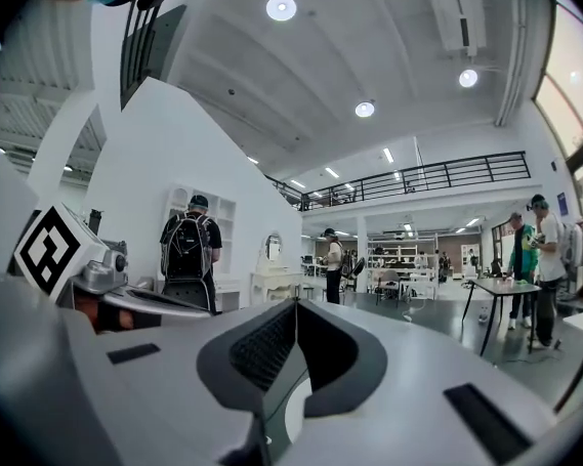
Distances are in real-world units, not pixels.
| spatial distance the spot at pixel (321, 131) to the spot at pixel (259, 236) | 18 feet |
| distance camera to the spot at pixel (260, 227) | 10 feet |
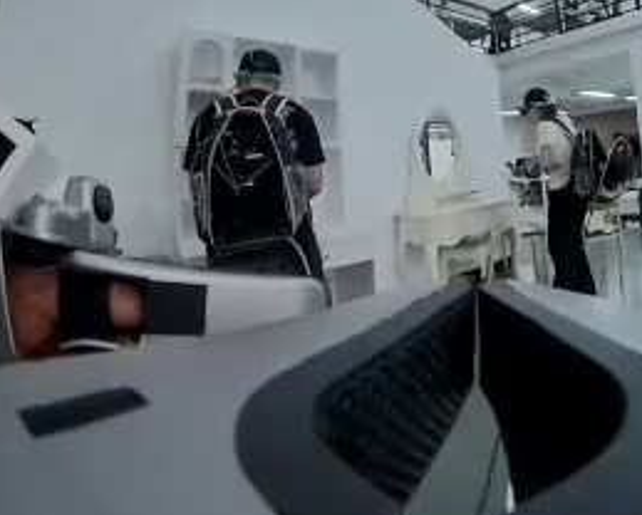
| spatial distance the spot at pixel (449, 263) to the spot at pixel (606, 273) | 5 feet |
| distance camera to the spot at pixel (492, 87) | 11 feet |
